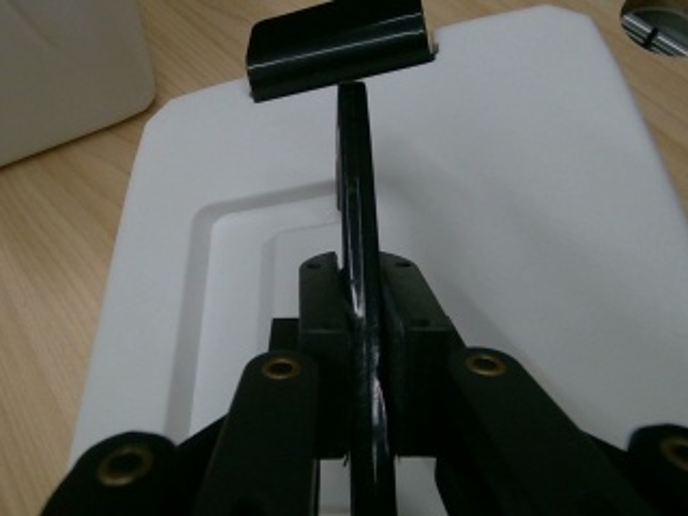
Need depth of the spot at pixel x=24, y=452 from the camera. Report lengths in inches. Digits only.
7.7
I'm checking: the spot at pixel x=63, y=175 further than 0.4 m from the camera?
No
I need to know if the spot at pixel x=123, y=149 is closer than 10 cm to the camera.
No
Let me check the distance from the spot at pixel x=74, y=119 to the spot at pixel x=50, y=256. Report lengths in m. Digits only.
0.073
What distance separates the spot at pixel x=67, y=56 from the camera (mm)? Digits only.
204
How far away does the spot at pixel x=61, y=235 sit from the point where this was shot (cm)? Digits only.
23.3
